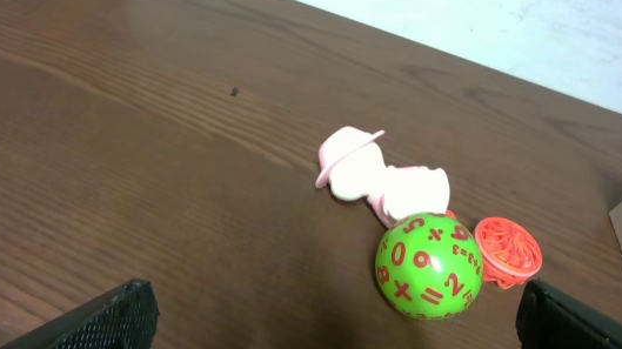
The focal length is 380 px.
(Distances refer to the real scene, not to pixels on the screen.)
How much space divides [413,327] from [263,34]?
0.390m

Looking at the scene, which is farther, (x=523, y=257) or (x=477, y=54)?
(x=477, y=54)

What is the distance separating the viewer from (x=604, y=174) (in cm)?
41.1

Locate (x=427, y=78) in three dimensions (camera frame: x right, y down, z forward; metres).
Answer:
(0.153, -0.126, 0.490)

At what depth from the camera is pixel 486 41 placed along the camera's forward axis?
1.748 ft

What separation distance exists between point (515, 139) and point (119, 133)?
0.408 meters

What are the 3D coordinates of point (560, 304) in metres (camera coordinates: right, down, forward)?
(0.050, 0.026, 0.074)

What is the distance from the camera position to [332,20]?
1.845ft

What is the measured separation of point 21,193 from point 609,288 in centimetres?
44.5

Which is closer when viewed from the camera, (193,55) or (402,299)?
(402,299)

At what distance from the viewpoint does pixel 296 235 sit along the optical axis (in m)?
0.280

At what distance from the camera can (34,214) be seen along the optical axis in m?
0.255

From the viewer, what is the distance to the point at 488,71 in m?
0.544

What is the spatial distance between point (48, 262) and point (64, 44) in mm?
261

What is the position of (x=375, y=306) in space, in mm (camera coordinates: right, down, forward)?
(43, 87, 252)

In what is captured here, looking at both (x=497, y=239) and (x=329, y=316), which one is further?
(x=497, y=239)

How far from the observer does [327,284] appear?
0.256 metres

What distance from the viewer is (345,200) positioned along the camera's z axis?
291 millimetres

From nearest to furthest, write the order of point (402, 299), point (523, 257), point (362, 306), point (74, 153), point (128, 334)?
point (128, 334)
point (402, 299)
point (362, 306)
point (523, 257)
point (74, 153)

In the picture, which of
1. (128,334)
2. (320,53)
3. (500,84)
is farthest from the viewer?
(500,84)

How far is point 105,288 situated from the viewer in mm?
229

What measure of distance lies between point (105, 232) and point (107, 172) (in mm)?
55

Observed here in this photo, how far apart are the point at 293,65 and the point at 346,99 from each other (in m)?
0.081
